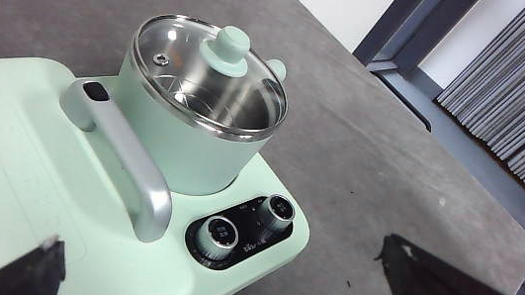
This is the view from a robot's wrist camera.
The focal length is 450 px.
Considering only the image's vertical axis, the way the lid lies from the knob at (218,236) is up.
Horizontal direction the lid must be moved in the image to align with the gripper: right.
